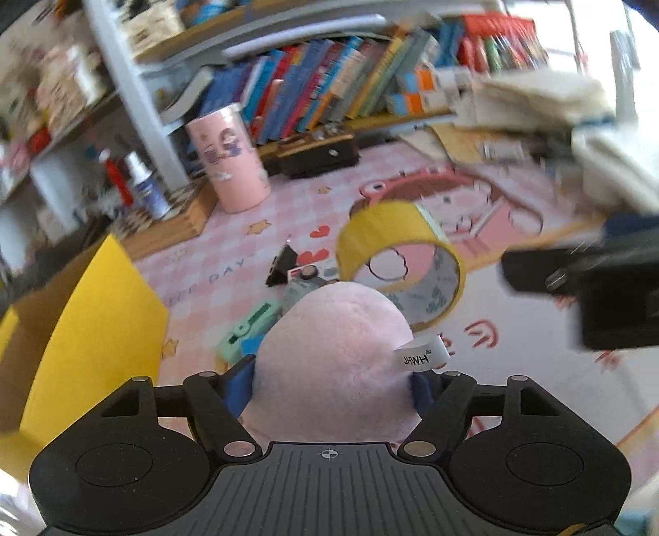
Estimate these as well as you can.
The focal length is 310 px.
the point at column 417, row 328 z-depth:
22.2 cm
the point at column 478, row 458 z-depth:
5.3 cm
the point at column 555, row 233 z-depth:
25.0 cm
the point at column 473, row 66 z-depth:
48.4 cm
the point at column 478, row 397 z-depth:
8.3 cm
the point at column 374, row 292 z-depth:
13.3 cm
